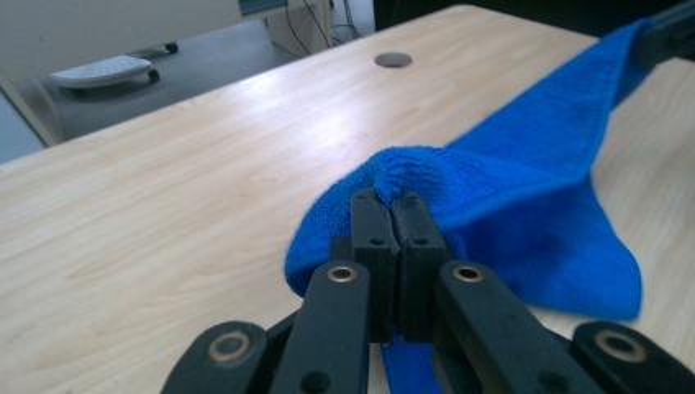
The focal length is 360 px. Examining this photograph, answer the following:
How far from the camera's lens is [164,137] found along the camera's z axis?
1.143ft

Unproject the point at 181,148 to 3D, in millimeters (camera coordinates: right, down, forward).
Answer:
(-156, -45, 334)

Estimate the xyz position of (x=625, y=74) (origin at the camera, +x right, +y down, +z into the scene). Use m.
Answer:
(0.177, -0.077, 0.223)

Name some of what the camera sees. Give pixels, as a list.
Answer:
- cloth [525,197]

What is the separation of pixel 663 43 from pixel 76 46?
1445 mm

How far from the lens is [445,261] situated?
7.7 centimetres

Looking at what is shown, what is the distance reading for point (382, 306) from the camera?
7.8cm

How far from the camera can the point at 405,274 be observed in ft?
0.255

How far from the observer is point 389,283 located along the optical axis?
0.078 m

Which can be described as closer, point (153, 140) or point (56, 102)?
point (153, 140)

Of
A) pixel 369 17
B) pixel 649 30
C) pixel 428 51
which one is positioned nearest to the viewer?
pixel 649 30

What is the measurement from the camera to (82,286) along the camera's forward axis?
0.228 metres

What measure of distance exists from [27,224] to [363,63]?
0.376 m

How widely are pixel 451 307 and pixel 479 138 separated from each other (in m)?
0.175

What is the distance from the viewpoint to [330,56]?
47.0 centimetres

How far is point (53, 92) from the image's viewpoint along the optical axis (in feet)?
5.480

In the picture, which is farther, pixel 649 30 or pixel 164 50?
pixel 164 50

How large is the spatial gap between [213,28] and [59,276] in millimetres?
1351
